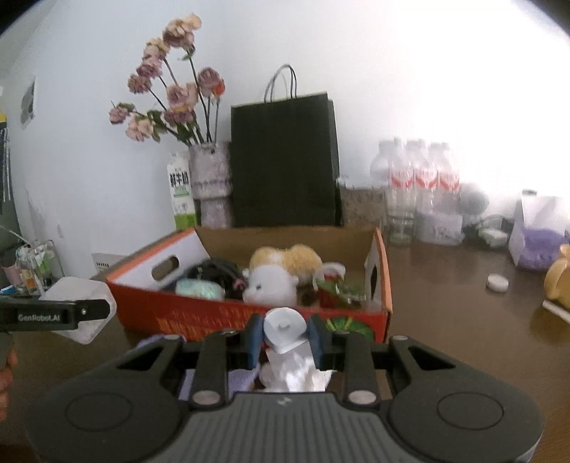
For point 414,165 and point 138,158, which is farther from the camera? point 138,158
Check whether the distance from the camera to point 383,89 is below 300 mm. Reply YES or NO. NO
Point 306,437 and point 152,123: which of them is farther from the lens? point 152,123
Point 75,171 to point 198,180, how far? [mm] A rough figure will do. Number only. 935
